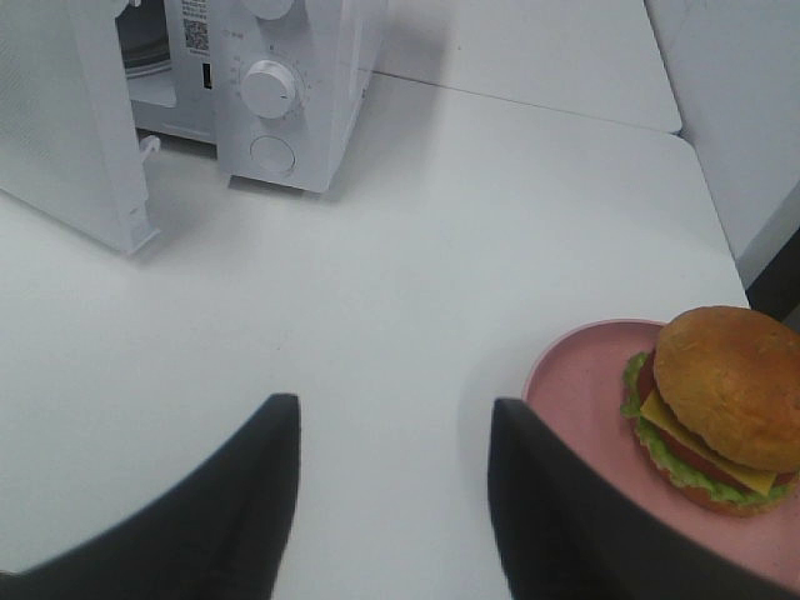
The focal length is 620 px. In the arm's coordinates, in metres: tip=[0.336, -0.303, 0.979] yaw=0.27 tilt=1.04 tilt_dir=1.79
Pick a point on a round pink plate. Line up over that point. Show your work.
Round pink plate: pixel (580, 386)
Where the gripper would land: below the image
Gap right in the image ≈ 0.152 m
Gap up in the image ≈ 0.155 m
Image right, in the arm's axes = (cos(yaw), sin(yaw)) = (cos(0.27), sin(0.27)) = (0.964, 0.267)
Image up, in the arm's axes = (-sin(yaw), cos(yaw)) = (-0.267, 0.964)
Move = gap right × image right + gap up × image up = 0.152 × (0.964, 0.267) + 0.155 × (-0.267, 0.964) = (0.105, 0.190) m
Target = tip + move = (0.336, -0.303) + (0.105, 0.190) = (0.441, -0.113) m
Length of the move = √(0.105² + 0.190²) = 0.217 m
Already lined up (within 0.02 m)? 0.217 ≥ 0.02, so no
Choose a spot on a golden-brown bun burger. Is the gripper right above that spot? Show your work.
Golden-brown bun burger: pixel (725, 400)
Where the gripper would land: below the image
Gap right in the image ≈ 0.208 m
Gap up in the image ≈ 0.116 m
Image right, in the arm's axes = (cos(yaw), sin(yaw)) = (cos(0.27), sin(0.27)) = (0.964, 0.267)
Image up, in the arm's axes = (-sin(yaw), cos(yaw)) = (-0.267, 0.964)
Move = gap right × image right + gap up × image up = 0.208 × (0.964, 0.267) + 0.116 × (-0.267, 0.964) = (0.170, 0.167) m
Target = tip + move = (0.336, -0.303) + (0.170, 0.167) = (0.506, -0.136) m
Length of the move = √(0.170² + 0.167²) = 0.238 m
Lined up (within 0.02 m)? 0.238 ≥ 0.02, so no
